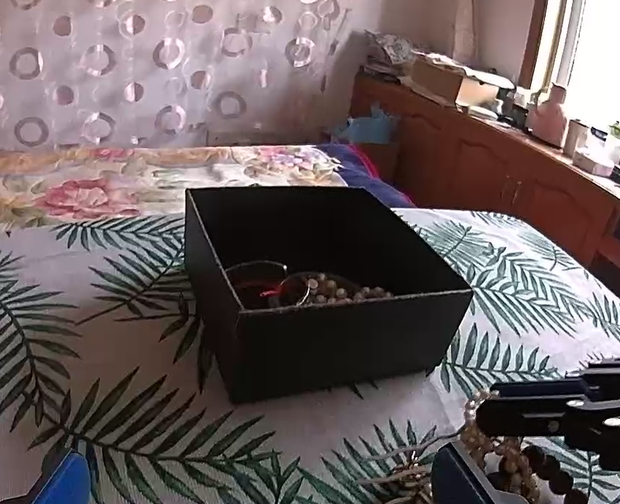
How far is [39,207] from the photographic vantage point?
91.6 cm

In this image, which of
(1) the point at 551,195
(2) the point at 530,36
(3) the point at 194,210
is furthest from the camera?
(2) the point at 530,36

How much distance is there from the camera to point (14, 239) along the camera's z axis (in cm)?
29.2

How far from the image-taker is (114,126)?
1.86 metres

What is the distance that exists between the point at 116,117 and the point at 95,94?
0.513ft

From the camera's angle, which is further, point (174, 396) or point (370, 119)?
point (370, 119)

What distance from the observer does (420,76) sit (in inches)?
73.70

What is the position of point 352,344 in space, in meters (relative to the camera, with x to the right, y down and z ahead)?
(0.020, 0.043, 0.205)

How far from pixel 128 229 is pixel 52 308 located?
10.6cm

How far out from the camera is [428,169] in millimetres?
1854

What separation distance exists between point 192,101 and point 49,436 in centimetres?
202.8

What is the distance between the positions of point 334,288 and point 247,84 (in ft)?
6.45

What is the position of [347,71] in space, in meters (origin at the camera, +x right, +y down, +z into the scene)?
(0.208, -0.948, 2.212)

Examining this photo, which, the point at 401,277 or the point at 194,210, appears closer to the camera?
the point at 194,210

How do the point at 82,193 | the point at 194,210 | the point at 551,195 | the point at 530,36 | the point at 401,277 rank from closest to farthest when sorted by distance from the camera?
the point at 194,210 < the point at 401,277 < the point at 82,193 < the point at 551,195 < the point at 530,36

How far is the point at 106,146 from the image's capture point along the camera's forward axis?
188.9 cm

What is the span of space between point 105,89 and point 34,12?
1.673ft

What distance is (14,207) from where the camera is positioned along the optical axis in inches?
35.65

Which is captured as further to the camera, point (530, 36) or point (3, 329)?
point (530, 36)

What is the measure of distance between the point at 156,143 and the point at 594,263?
6.124 feet

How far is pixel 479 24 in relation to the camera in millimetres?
1947

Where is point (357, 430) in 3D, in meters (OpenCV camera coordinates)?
(0.024, 0.084, 0.200)

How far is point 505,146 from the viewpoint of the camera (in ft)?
4.89
